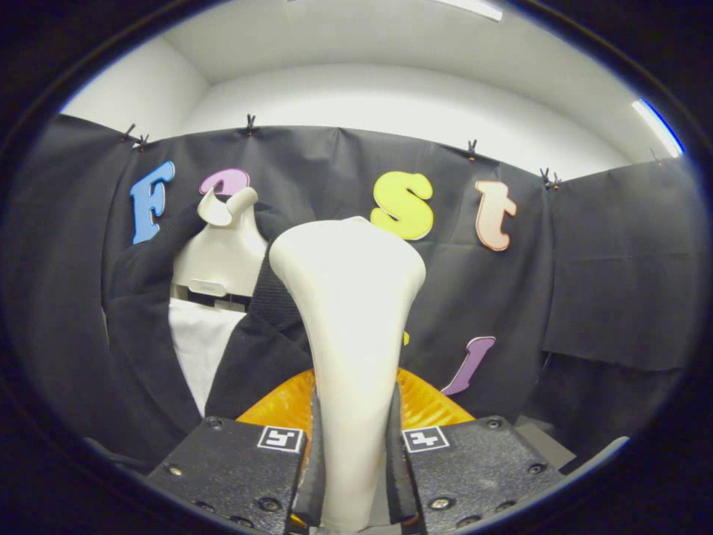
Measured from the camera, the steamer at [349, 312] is 11cm away.
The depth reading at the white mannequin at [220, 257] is 23cm.
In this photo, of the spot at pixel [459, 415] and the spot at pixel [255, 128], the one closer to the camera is the spot at pixel [459, 415].
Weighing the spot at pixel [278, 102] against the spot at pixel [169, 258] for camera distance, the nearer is the spot at pixel [169, 258].
